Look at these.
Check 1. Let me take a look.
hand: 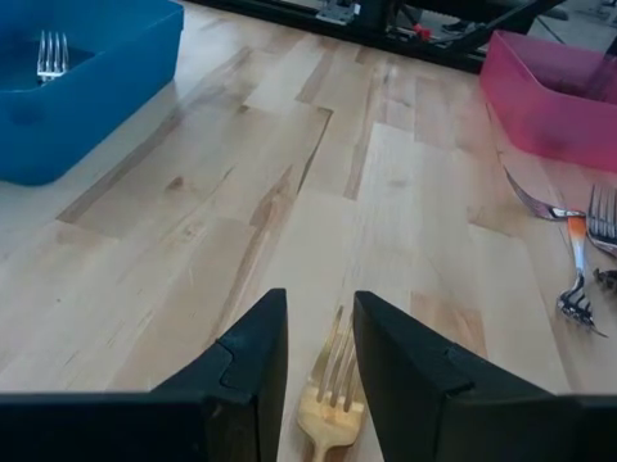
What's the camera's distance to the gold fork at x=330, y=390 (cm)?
19.2 cm.

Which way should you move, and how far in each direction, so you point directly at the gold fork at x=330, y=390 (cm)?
1.1 cm right; 7.8 cm down.

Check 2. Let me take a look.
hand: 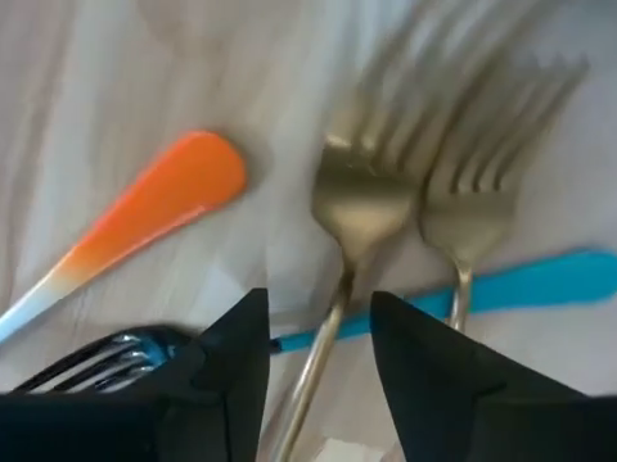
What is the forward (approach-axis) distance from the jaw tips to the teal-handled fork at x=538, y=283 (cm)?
0.9 cm.

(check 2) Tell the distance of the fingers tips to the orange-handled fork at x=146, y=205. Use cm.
5.1 cm.

